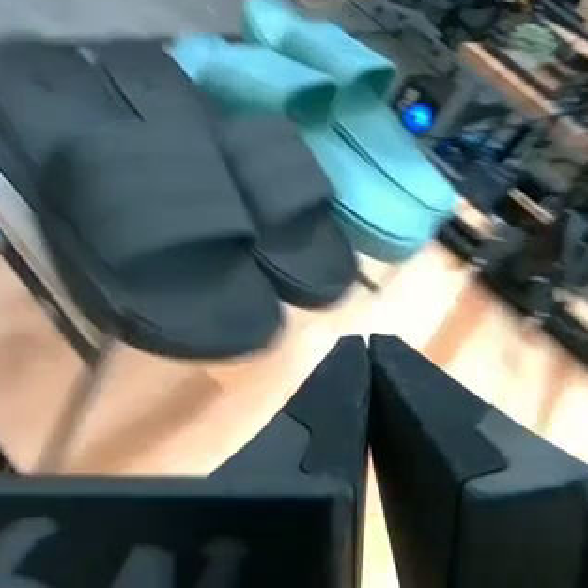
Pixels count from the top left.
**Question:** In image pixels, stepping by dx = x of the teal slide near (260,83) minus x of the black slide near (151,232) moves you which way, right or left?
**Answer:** right

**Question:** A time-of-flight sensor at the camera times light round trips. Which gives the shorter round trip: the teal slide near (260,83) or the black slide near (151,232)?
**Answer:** the black slide

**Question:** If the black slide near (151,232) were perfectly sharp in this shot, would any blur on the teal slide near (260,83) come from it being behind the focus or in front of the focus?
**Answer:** behind the focus

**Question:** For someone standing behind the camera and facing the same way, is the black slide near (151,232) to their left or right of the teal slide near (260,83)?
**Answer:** left

